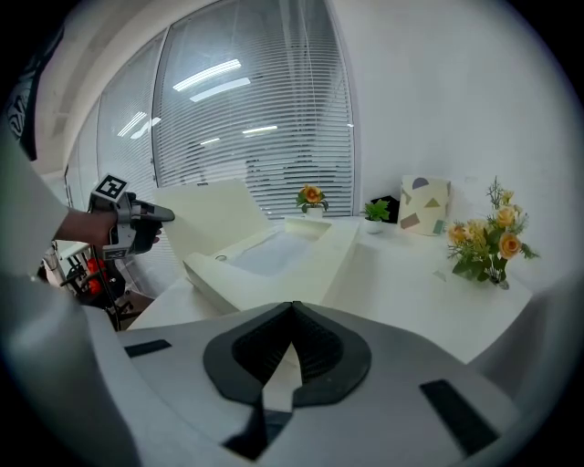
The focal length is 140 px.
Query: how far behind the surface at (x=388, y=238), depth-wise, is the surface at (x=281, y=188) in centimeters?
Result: 25.3
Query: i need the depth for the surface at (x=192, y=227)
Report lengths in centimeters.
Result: 30.4
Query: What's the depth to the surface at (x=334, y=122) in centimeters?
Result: 50.6
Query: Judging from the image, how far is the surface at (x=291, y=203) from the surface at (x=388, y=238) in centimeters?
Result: 43.2
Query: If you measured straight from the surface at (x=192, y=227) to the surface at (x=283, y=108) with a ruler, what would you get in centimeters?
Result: 61.0
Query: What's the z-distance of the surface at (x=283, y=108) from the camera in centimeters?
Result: 49.1
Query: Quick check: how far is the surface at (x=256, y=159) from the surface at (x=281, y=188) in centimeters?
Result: 17.8
